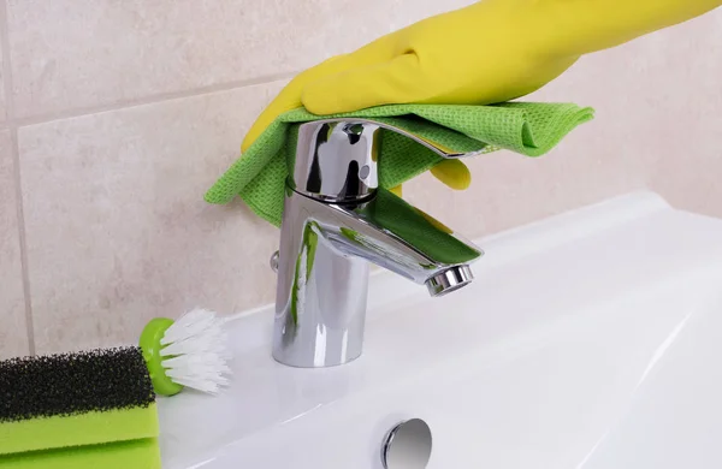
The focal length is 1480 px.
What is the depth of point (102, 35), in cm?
85.1
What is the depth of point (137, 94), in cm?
87.4
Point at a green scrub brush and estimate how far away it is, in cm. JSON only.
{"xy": [187, 352], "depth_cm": 85.4}
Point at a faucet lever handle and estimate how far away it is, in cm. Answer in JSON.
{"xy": [344, 156], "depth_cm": 84.6}
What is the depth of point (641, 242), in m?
1.150
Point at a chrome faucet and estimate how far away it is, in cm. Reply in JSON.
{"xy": [348, 242], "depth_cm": 86.2}
